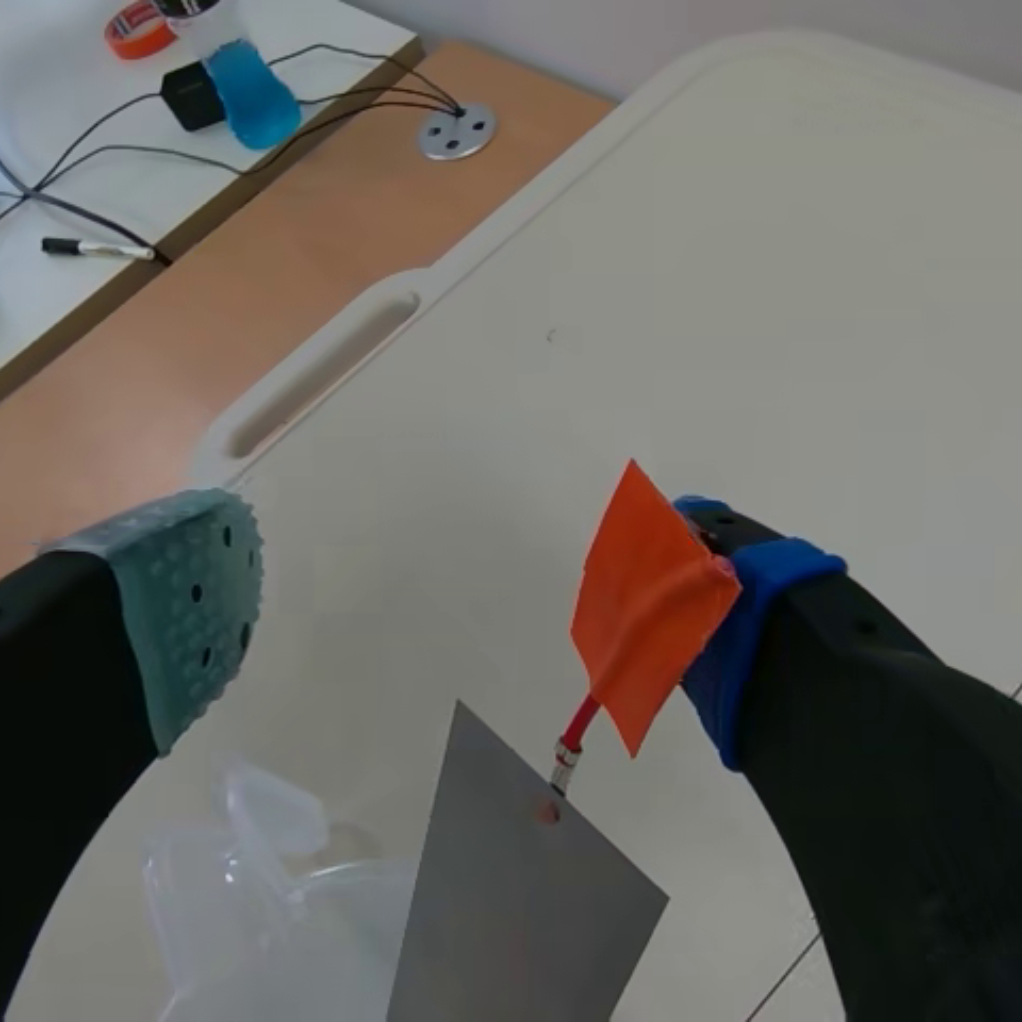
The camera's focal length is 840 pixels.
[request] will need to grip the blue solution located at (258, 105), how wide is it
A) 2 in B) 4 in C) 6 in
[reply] A)
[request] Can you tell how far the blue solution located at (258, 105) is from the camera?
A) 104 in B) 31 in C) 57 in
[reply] B)
